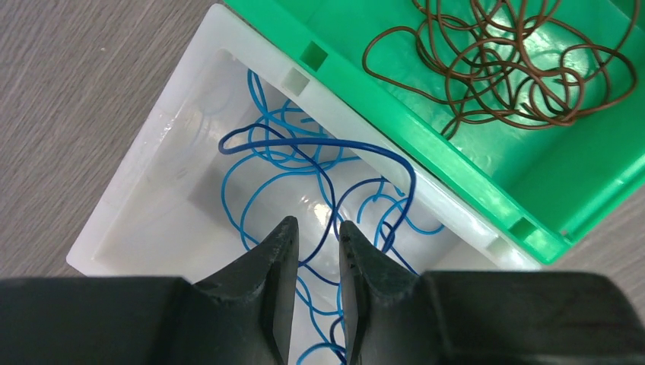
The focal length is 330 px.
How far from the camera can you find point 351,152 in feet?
0.607

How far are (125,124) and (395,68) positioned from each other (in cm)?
16.1

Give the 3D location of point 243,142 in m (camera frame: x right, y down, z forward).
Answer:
(-0.045, -0.024, 0.188)

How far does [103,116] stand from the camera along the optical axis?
0.197 m

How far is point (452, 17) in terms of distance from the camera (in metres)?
0.159

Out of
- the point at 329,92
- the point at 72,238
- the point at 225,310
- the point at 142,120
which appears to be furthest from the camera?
the point at 72,238

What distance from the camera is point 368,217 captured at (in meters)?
0.195

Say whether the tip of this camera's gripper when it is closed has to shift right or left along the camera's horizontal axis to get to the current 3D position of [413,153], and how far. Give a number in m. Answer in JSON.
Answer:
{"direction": "right", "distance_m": 0.032}

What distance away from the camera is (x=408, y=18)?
0.161 meters

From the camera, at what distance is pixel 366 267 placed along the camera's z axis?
8.7cm

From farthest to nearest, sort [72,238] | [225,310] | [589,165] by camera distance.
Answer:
1. [72,238]
2. [589,165]
3. [225,310]

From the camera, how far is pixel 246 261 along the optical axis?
0.093 m

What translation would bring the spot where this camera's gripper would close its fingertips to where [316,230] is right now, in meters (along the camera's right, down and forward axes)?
(-0.001, 0.010, 0.051)

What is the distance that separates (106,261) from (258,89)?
10.8 centimetres

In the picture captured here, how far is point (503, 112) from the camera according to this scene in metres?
0.160

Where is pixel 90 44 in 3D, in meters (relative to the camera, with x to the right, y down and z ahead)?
(-0.132, -0.080, 0.185)

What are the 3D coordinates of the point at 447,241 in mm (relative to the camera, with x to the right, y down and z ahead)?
(75, 34, 195)

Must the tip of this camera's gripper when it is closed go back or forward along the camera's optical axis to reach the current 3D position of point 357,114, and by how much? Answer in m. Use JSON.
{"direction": "back", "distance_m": 0.044}

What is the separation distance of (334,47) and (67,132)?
0.172m

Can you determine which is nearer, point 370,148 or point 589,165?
point 370,148

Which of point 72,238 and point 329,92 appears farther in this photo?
point 72,238

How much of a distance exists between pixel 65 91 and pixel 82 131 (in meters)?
0.024

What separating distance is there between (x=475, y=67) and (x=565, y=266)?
0.438ft

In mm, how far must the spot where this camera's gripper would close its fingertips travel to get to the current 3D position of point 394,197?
60

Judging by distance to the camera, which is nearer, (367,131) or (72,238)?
(367,131)

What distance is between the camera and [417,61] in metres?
0.167

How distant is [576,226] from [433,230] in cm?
6.9
